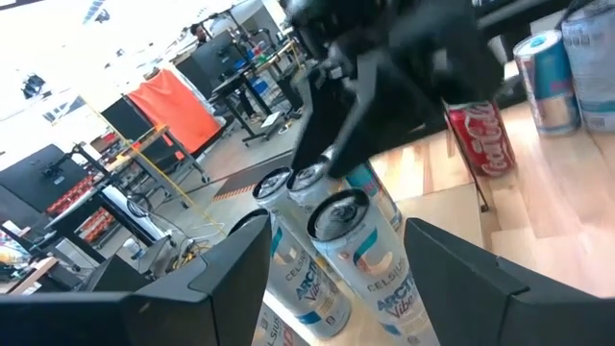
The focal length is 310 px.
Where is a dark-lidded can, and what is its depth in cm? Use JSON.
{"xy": [300, 284], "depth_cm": 30.6}
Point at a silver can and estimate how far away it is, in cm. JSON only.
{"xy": [270, 192], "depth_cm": 34.3}
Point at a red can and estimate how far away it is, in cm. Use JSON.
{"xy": [477, 123], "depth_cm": 39.7}
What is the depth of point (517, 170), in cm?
43.1
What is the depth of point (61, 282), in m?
2.398
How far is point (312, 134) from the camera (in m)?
0.259
